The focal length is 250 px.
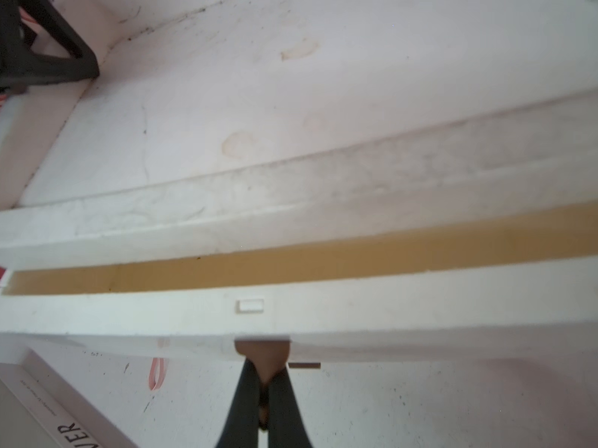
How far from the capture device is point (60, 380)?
29.9 centimetres

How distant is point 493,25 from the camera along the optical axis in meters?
0.090

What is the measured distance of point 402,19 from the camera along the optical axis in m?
0.103

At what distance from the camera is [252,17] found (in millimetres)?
143

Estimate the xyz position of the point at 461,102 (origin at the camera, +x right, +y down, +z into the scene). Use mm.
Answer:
(46, -33, 79)

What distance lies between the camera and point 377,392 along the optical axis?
0.257 metres

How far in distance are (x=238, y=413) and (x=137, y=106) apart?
0.139m

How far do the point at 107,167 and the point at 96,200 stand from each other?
3.3cm

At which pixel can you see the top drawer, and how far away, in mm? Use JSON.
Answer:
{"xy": [150, 317], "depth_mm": 77}

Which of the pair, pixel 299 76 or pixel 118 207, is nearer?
pixel 118 207

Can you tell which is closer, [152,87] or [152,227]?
[152,227]

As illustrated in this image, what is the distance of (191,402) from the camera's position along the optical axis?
0.270 metres

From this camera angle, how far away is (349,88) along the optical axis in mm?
91

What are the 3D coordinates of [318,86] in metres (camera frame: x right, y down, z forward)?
(0.007, -0.048, 0.096)

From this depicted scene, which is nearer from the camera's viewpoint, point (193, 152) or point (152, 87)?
point (193, 152)

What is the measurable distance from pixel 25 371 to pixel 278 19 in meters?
0.513

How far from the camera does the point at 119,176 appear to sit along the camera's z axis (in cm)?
10.1

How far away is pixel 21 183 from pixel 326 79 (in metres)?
0.154
